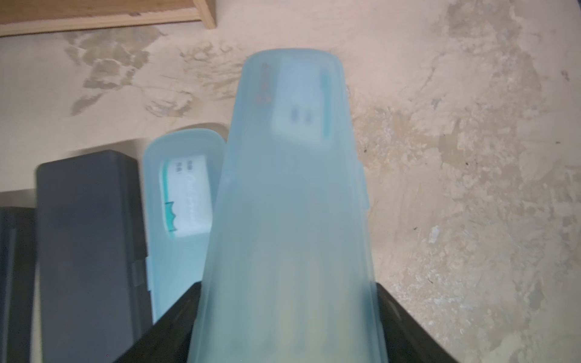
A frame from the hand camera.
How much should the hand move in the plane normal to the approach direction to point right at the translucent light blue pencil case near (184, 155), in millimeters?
92 millimeters to the left, then 26 millimeters up
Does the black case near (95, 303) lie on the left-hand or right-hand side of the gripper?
left
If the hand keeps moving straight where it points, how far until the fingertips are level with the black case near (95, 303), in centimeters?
around 3.7 centimeters
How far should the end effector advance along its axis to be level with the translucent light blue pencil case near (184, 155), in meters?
around 0.108 meters
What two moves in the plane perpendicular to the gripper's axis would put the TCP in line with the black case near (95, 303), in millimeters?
149 millimeters to the left, then 61 millimeters down
